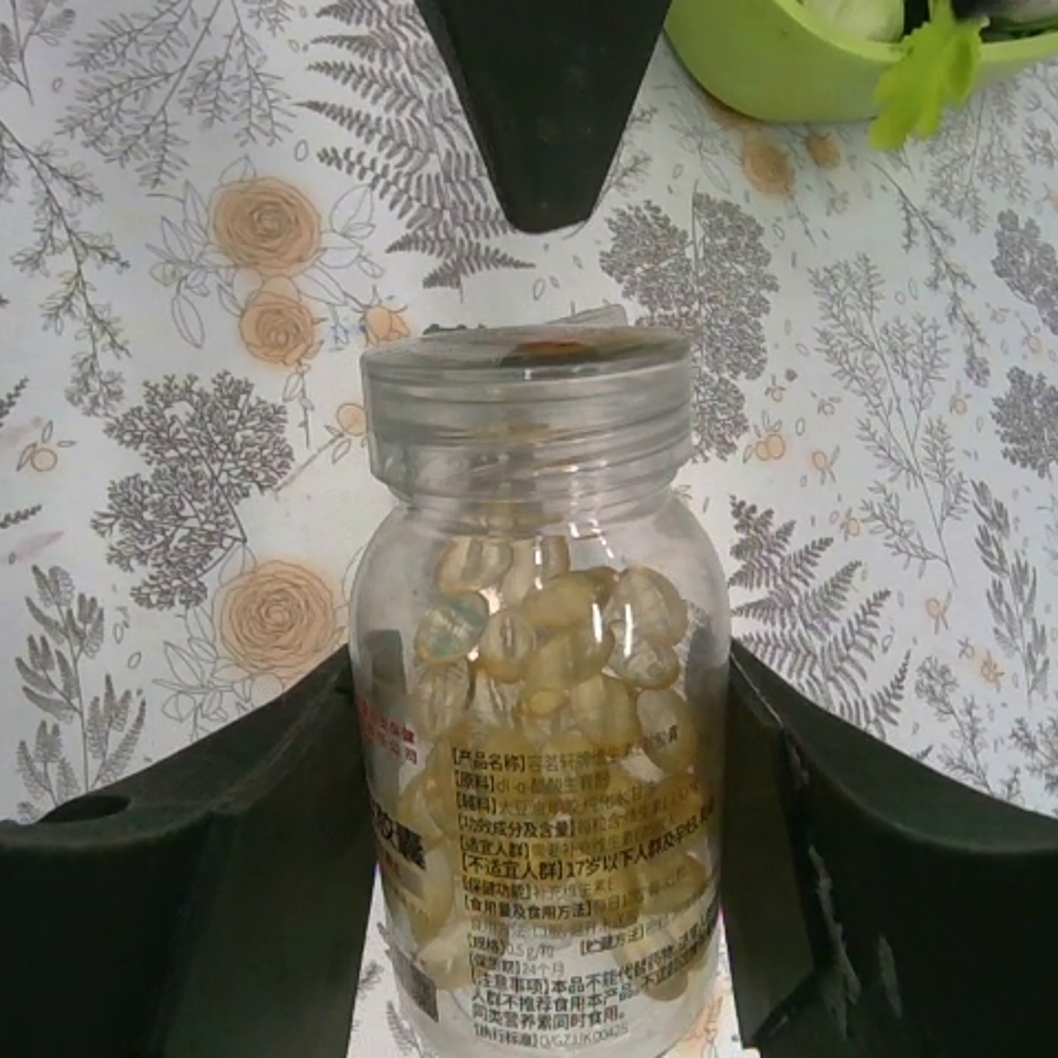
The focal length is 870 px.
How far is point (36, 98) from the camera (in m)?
0.300
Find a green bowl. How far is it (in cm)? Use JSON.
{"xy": [765, 56], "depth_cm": 35.9}
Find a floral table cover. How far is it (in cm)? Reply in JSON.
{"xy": [970, 483], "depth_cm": 42.5}
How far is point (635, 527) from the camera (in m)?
0.100
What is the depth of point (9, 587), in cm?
26.9
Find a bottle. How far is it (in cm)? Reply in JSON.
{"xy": [541, 600], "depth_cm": 9.6}
